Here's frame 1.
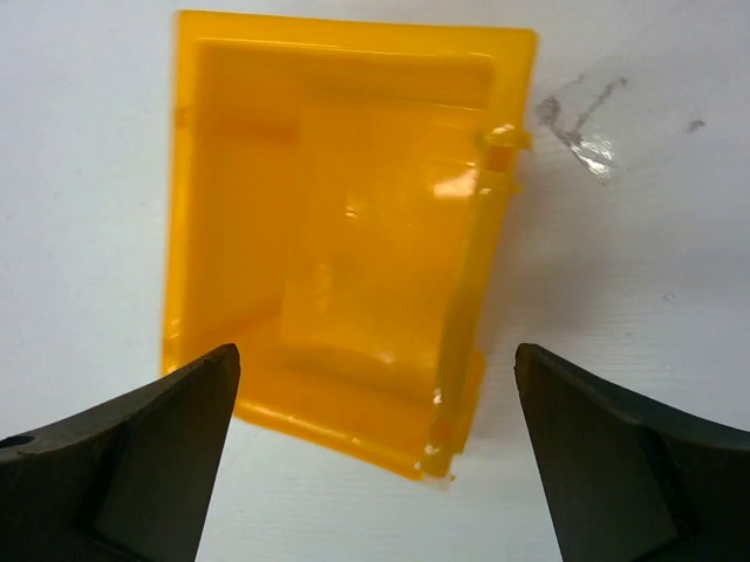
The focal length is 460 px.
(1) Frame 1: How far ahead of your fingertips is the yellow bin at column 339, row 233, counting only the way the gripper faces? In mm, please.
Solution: 88 mm
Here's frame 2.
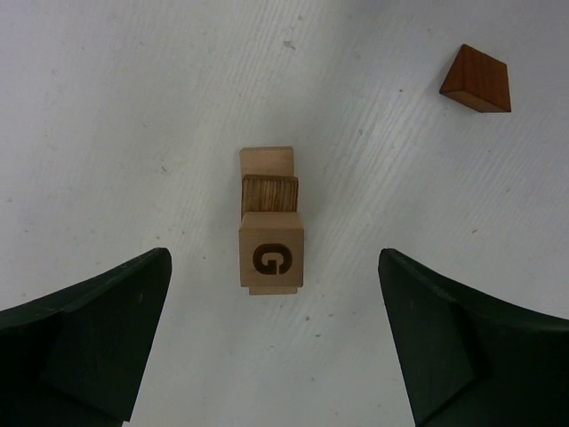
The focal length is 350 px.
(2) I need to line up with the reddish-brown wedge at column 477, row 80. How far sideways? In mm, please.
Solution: 112 mm right
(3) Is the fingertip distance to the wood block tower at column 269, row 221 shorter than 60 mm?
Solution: yes
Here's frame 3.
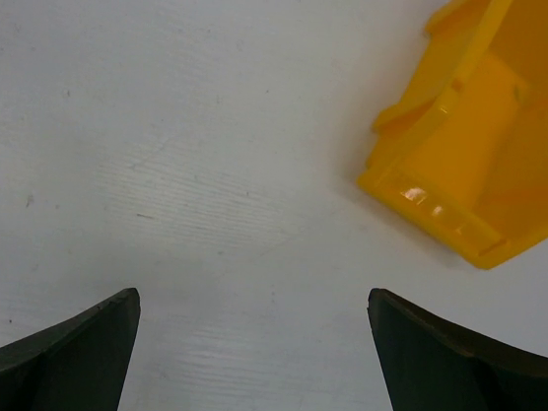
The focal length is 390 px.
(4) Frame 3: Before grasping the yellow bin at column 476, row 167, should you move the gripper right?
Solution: yes
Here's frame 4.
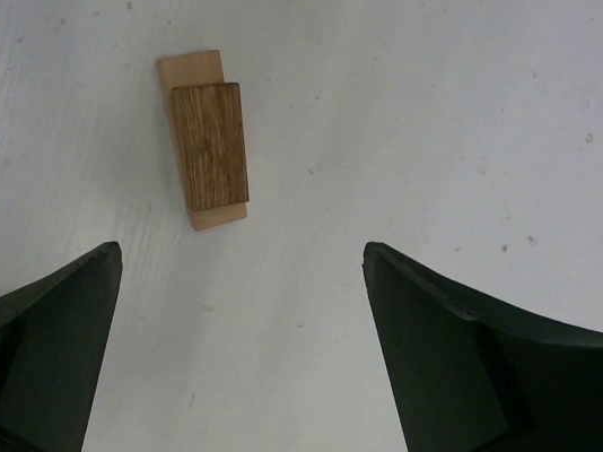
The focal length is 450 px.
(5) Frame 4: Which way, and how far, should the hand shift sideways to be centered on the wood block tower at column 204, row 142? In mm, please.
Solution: 21 mm left
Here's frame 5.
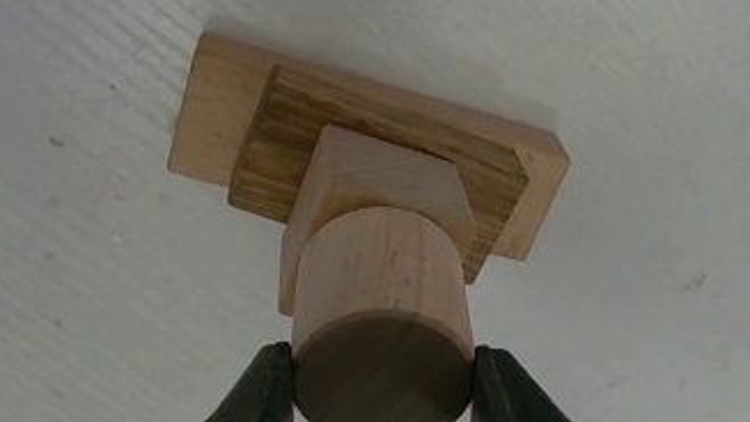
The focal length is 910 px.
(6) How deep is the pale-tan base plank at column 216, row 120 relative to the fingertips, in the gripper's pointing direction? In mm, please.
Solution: 65 mm
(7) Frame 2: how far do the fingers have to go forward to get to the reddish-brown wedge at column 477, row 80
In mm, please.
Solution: 101 mm
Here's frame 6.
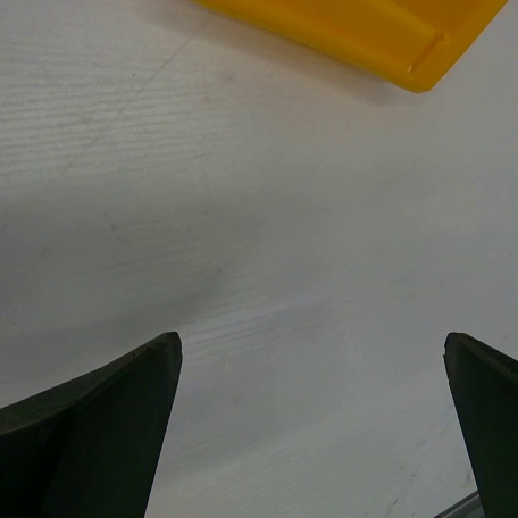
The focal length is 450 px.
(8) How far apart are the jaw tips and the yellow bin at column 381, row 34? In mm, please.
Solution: 133 mm
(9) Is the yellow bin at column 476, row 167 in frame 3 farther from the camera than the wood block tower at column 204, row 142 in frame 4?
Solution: yes
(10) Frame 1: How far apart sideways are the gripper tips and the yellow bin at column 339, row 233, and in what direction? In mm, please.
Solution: 21 mm left
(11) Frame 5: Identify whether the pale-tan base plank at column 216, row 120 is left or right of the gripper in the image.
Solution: left
